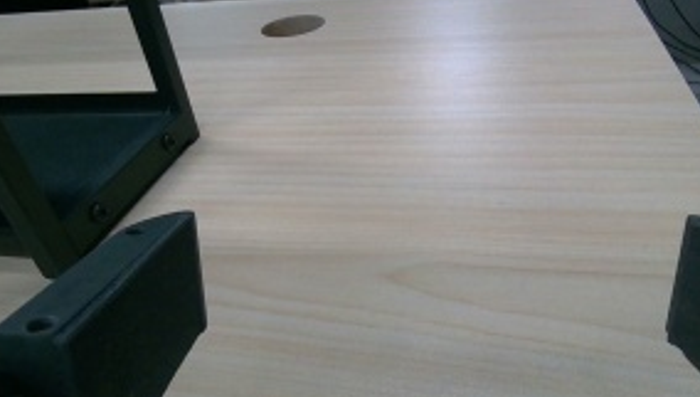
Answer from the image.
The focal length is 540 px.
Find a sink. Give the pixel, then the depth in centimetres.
Sink not found
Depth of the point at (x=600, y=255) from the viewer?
10.1 cm
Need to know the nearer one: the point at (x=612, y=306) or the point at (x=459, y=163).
The point at (x=612, y=306)
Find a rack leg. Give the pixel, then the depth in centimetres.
(x=11, y=186), 9.8 cm
